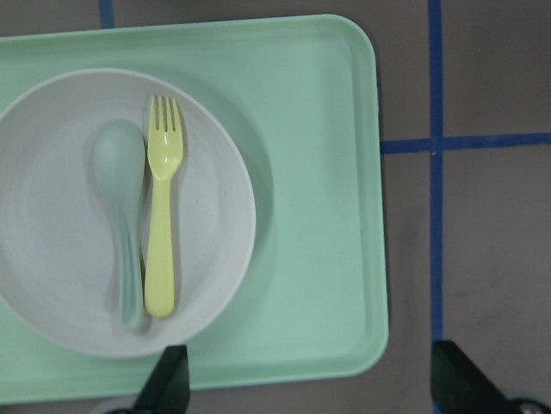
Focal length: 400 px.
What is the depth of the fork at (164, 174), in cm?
29.5
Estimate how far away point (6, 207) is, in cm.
29.2
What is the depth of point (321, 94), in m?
0.298
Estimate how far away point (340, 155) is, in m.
0.304
